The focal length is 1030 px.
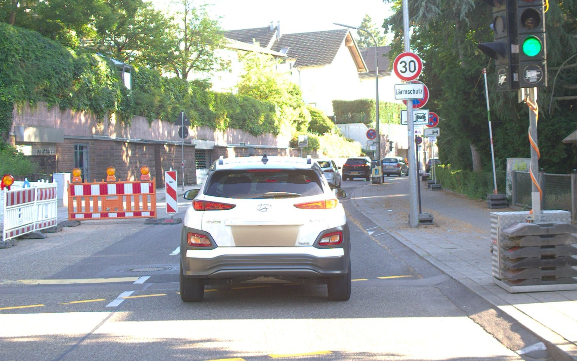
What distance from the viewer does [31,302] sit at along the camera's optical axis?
1162 cm

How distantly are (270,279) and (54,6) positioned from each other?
3271 cm

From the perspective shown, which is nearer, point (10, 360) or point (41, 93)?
point (10, 360)

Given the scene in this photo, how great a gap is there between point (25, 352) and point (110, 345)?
70 centimetres

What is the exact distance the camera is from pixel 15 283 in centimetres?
1344

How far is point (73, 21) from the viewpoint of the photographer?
148ft

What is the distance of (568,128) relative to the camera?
2656 centimetres

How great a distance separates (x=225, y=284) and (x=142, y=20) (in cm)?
4744

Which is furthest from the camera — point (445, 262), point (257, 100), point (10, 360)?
point (257, 100)

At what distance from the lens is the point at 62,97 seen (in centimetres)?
3924

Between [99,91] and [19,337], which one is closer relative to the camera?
[19,337]

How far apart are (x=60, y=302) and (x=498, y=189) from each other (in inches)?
701

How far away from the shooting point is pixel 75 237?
71.0 ft

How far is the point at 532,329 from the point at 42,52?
31.8 meters

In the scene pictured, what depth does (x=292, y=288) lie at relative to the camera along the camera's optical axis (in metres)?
10.5

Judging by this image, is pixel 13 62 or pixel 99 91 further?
pixel 99 91

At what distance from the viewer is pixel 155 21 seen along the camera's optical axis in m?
56.8

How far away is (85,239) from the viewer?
20.9 m

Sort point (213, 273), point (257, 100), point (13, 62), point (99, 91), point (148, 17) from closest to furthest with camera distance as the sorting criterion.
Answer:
point (213, 273), point (13, 62), point (99, 91), point (148, 17), point (257, 100)

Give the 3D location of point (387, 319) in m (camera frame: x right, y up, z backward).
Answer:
(0.98, -1.37, -9.99)

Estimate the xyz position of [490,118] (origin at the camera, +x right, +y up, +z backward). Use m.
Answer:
(5.93, 1.67, -29.85)

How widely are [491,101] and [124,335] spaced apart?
21.3 meters

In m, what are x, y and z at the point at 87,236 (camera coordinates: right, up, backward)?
(-4.24, -1.26, -21.88)
